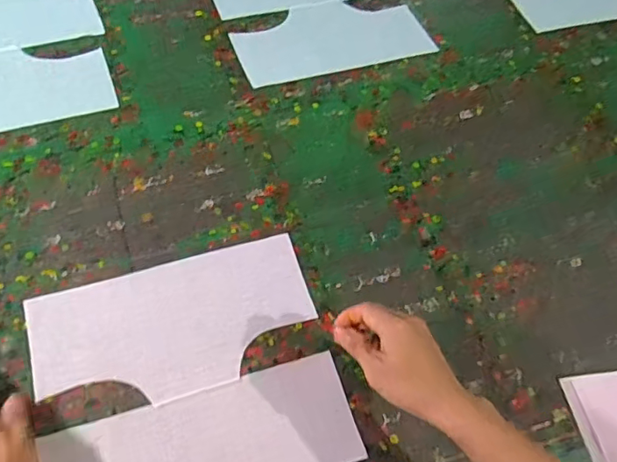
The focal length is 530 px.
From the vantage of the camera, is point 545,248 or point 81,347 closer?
point 81,347

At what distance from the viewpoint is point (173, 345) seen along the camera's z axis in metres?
0.56

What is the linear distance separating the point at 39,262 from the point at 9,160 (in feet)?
0.53

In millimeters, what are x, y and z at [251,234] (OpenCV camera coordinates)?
(-71, 4, 646)

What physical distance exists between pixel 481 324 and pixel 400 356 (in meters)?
0.19

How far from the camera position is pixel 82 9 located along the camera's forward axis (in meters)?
0.79

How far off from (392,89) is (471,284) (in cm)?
32.0

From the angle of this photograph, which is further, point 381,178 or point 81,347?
point 381,178

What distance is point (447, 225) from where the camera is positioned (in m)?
0.70

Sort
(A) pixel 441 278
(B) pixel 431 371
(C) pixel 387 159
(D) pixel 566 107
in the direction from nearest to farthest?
1. (B) pixel 431 371
2. (A) pixel 441 278
3. (C) pixel 387 159
4. (D) pixel 566 107

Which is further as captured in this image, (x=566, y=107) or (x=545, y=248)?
(x=566, y=107)

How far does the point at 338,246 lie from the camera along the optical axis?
656 millimetres

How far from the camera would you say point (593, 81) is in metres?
0.86

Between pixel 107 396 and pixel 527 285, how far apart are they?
500 mm

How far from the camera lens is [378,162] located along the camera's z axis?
0.73 m

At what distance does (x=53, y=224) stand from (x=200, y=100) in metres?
0.27

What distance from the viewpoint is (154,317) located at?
1.885ft

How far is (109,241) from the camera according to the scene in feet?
2.01

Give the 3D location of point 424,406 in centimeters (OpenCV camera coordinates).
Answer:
(10.0, 15.4, 47.6)

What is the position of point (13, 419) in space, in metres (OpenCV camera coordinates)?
(-0.271, 0.174, 0.462)

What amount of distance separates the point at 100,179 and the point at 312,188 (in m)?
0.27

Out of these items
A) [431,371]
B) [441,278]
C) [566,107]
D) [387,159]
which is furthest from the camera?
[566,107]

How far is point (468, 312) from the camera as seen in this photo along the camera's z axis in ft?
2.10
